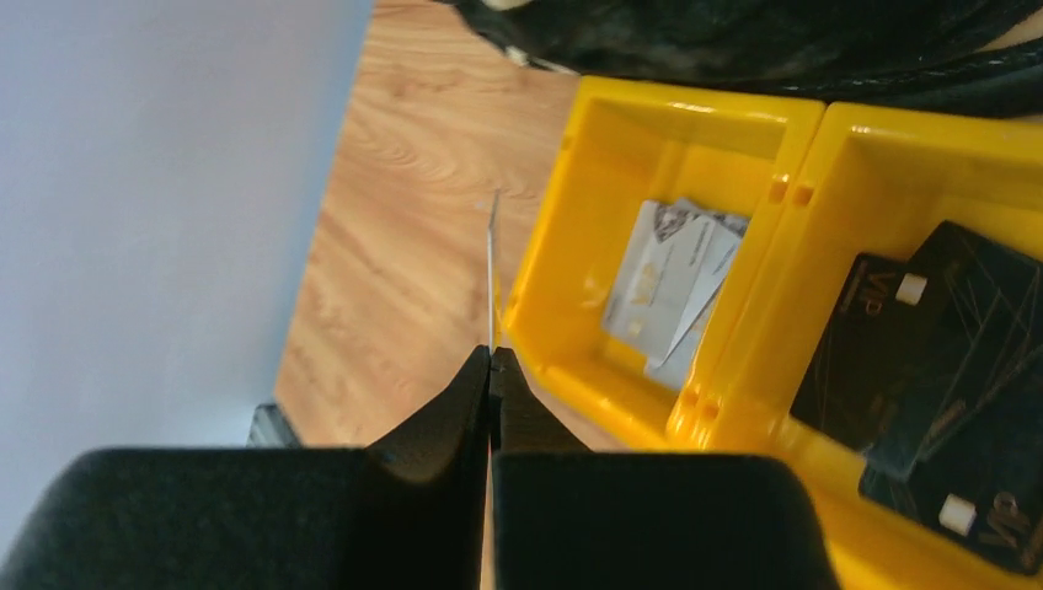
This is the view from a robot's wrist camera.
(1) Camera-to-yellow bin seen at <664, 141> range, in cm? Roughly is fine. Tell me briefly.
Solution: It's about 30 cm away.
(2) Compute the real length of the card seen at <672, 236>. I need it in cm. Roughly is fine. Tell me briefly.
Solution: close to 8 cm
